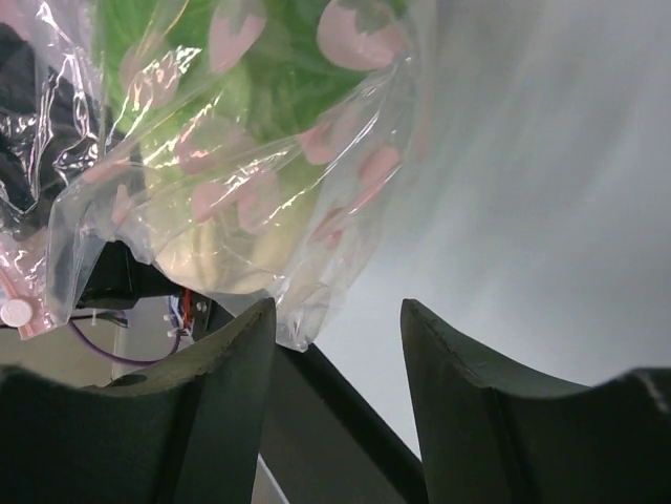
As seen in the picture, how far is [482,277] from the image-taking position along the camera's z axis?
0.770ft

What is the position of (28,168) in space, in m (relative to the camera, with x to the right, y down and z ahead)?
(-0.176, -0.046, 0.220)

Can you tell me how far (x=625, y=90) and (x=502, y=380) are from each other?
166 mm

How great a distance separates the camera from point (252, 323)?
0.12m

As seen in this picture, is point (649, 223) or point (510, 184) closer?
point (649, 223)

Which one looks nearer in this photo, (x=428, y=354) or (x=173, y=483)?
(x=173, y=483)

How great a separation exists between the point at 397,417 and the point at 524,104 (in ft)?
0.69

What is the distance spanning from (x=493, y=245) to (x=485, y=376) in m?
0.16

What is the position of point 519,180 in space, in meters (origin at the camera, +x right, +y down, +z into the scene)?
(0.087, -0.039, 0.218)

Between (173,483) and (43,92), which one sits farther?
(43,92)

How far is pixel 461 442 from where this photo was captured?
0.09 m

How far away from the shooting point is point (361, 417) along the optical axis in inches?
12.54

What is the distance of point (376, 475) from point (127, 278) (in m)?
0.35

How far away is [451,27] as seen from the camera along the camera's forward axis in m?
0.25

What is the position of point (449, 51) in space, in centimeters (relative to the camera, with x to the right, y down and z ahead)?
(5.8, -12.1, 24.9)

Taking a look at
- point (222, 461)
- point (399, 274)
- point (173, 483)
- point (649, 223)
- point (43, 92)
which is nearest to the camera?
point (173, 483)

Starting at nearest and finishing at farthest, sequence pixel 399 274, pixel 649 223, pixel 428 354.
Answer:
pixel 428 354 → pixel 649 223 → pixel 399 274

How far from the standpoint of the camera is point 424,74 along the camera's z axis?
0.26 m

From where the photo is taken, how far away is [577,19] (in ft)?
0.64

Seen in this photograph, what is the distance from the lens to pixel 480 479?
7.6 centimetres

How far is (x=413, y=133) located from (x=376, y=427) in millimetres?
210

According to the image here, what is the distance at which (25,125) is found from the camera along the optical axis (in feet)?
0.70
